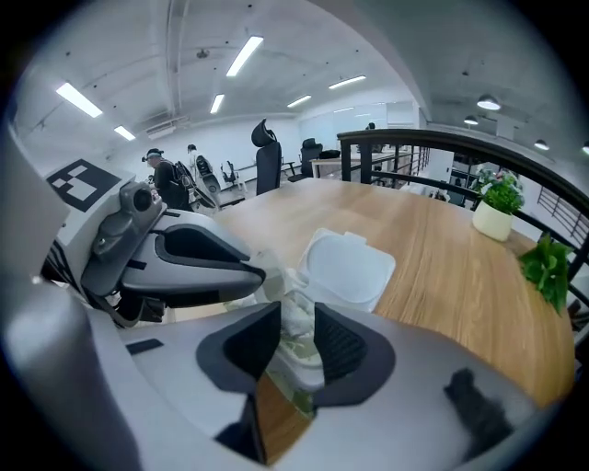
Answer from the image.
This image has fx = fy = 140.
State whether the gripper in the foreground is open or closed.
Partly open
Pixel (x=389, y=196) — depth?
455 mm
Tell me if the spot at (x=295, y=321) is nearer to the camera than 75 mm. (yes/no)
no
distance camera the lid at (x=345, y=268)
127 mm
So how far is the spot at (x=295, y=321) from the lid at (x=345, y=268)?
68 mm
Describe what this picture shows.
A fisheye view of an office shows robot grippers over a wooden table with a whitish plastic container and green plants, with chairs and people in the background.
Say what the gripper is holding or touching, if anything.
The gripper's jaws are around a crumpled, whitish translucent material at the plastic container, though it is unclear whether they are gripping it.
